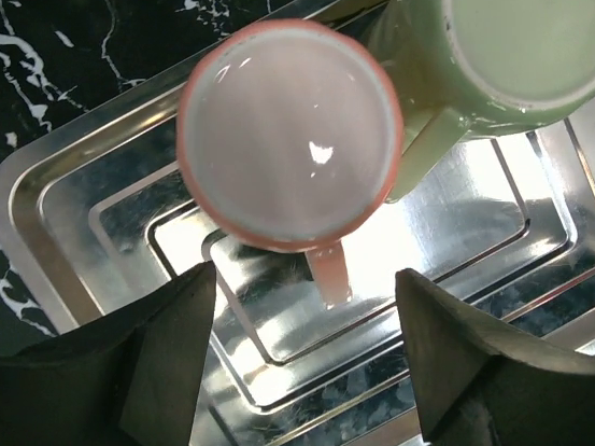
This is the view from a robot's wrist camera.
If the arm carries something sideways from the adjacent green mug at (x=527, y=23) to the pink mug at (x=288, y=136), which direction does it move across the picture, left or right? left
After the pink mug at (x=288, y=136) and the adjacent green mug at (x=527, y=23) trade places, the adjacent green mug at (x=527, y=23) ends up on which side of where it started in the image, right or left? left
